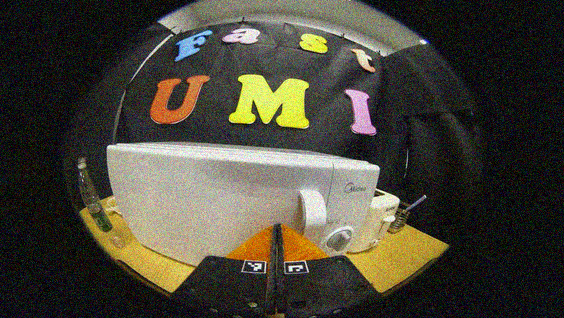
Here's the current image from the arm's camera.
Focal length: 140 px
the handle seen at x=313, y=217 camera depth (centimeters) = 11.2
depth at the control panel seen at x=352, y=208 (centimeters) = 13.6
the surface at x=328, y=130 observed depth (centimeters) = 59.0
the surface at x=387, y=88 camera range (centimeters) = 61.3
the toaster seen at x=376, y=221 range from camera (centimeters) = 19.7
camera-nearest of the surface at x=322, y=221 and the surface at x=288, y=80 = surface at x=322, y=221
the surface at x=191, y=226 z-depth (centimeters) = 12.1
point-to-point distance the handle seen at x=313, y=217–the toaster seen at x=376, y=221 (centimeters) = 19.0
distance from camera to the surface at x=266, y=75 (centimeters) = 54.9
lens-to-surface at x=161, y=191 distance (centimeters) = 11.2
